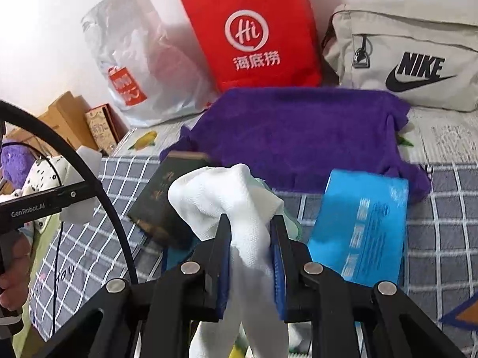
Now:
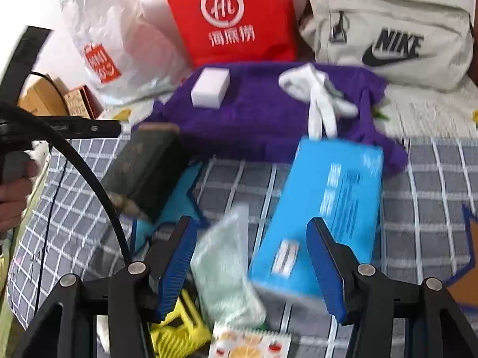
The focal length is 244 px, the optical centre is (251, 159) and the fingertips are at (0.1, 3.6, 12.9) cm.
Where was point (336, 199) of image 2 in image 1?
[365, 231]
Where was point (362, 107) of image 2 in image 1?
[387, 134]
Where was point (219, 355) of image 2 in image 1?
out of view
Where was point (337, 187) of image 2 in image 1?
[366, 220]
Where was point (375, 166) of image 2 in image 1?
[401, 197]
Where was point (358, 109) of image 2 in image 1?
[383, 136]
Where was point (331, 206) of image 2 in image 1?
[361, 239]
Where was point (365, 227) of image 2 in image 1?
[392, 256]
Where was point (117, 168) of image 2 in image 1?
[148, 196]
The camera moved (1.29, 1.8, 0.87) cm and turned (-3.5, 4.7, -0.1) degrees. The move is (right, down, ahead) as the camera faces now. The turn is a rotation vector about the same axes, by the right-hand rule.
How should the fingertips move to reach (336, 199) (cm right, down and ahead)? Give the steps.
In image 1: (365, 231)
Lens distortion: too large to triangulate
Estimated depth ~ 18.7 cm
Right of the camera ~ 6.8 cm
Down from the camera ~ 3.2 cm
From the fingertips = (right, down, depth) - fingertips = (6.8, 3.2, 18.7) - (0.1, 3.6, 12.9) = (6.7, -0.4, 5.8) cm
Would the fingertips close on that exact spot? no
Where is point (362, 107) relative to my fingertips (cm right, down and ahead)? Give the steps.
In image 1: (387, 134)
Lens distortion: too large to triangulate
Estimated depth ~ 30.3 cm
Right of the camera ~ 15.1 cm
Down from the camera ~ -7.1 cm
From the fingertips = (right, down, depth) - fingertips = (15.1, -7.1, 30.3) - (0.1, 3.6, 12.9) = (15.0, -10.7, 17.4) cm
Would the fingertips close on that exact spot? no
